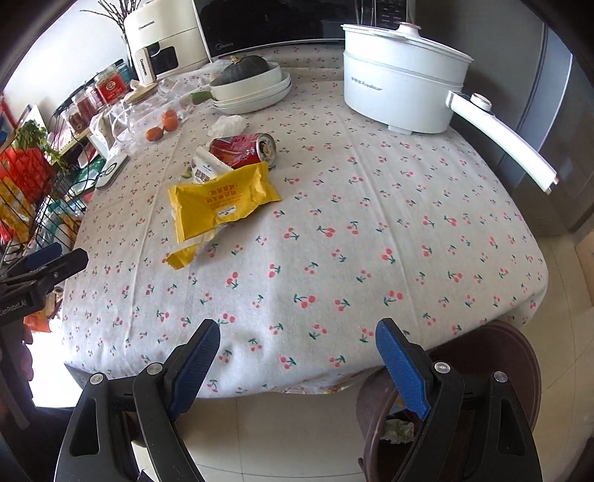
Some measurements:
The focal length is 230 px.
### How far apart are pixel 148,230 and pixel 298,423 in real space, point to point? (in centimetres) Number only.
46.2

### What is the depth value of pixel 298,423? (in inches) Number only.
15.8

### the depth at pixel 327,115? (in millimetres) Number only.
346

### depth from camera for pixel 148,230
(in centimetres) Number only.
26.7

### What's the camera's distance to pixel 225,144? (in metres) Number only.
0.272

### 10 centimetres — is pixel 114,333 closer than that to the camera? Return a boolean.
False

